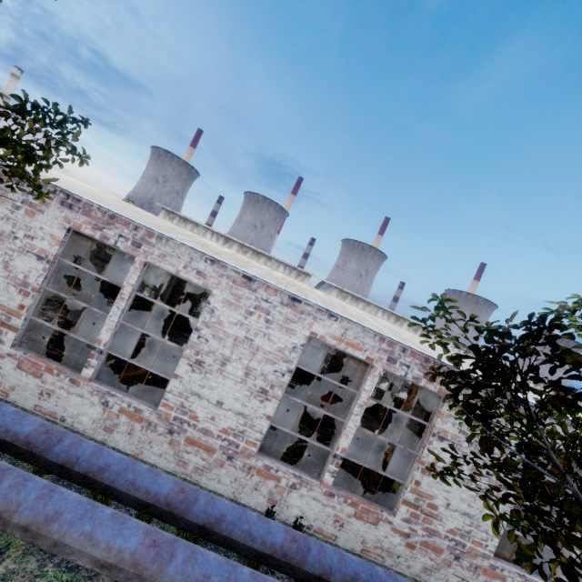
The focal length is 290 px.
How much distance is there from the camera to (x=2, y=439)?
14.8 feet

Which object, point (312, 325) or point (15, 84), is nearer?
point (312, 325)

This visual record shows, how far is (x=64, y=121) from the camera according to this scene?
5031 mm

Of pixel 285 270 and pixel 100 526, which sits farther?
pixel 285 270

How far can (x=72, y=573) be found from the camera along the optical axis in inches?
164

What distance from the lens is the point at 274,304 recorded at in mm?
7000

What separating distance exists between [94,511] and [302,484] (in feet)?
15.1

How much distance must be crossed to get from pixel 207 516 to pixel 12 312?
6424mm

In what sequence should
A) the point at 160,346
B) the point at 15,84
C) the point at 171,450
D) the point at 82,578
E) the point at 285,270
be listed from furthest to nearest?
the point at 15,84, the point at 285,270, the point at 160,346, the point at 171,450, the point at 82,578

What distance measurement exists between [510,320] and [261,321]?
479 cm

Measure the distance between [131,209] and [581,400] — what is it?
11.4 metres

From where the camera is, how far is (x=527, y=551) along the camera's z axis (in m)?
3.29

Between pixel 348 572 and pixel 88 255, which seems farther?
pixel 88 255

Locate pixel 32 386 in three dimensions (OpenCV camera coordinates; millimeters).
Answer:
(-6039, 2218, 6793)

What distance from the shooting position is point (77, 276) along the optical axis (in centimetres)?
1805

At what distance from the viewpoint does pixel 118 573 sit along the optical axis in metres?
3.53

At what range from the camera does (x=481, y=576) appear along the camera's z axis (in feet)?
23.1

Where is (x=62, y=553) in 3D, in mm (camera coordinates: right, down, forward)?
(-2772, 3180, 3527)

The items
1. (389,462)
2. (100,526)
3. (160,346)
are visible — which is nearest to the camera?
(100,526)

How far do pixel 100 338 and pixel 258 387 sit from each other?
391cm

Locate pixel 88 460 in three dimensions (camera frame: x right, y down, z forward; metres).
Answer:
(-3.22, 2.70, 4.62)

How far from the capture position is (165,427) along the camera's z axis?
6.88 metres

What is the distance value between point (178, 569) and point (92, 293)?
348 inches
